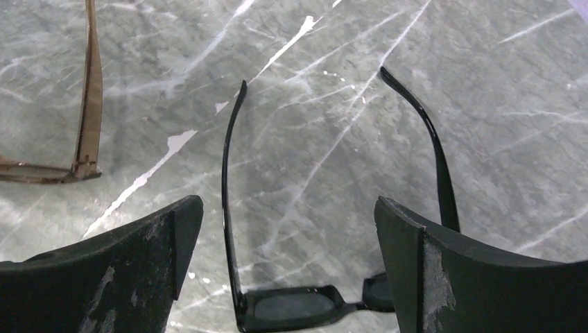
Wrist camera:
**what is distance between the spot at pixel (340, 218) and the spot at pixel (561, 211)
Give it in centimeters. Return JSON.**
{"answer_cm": 17.6}

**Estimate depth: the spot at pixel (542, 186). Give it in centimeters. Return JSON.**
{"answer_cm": 23.0}

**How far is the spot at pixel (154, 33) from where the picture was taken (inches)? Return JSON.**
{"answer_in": 7.9}

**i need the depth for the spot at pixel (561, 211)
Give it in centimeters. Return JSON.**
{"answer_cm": 23.3}

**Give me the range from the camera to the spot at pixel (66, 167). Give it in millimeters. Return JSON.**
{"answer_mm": 196}

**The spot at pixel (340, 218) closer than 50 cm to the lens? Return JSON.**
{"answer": true}

